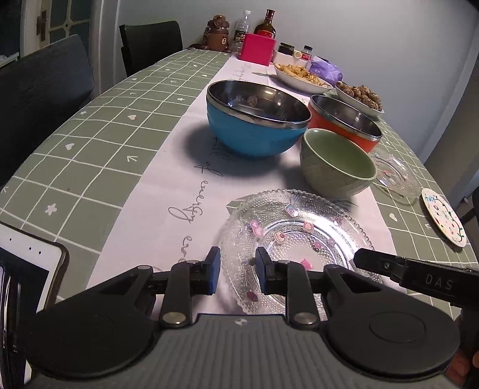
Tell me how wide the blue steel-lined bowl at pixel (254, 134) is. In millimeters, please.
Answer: Around 111mm across.
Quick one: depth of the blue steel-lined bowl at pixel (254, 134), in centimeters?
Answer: It's about 22.2cm away.
